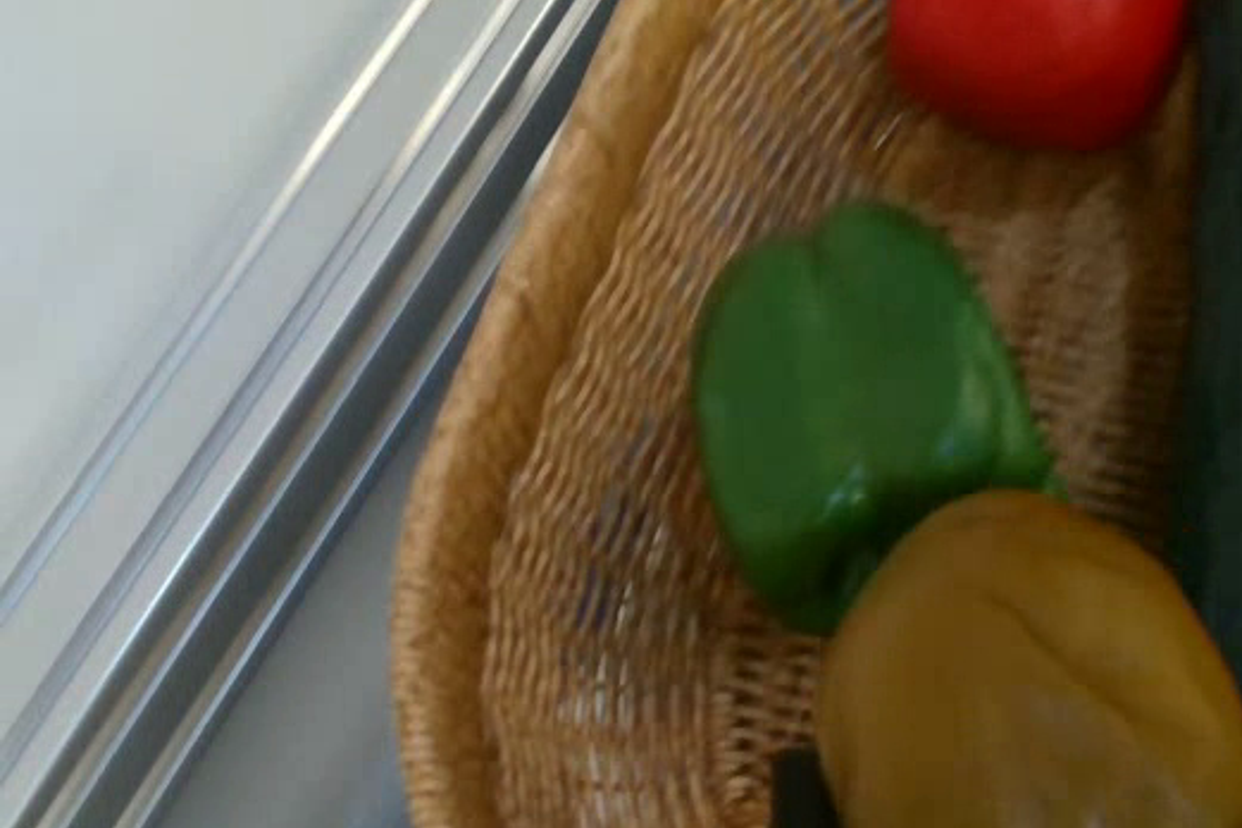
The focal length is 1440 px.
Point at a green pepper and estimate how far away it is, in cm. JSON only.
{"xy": [849, 425], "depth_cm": 27.6}
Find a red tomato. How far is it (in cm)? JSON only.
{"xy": [1040, 58], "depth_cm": 31.5}
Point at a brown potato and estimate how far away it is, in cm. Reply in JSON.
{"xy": [1050, 762], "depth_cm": 14.9}
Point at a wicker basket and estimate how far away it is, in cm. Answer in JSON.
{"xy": [547, 690], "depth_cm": 29.8}
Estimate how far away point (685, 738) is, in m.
0.314
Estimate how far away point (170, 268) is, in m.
0.417
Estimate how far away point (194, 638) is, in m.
0.381
